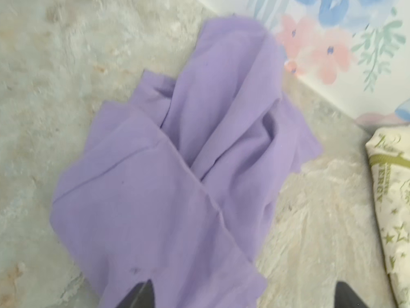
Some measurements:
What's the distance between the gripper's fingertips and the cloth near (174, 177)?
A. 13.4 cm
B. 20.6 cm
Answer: A
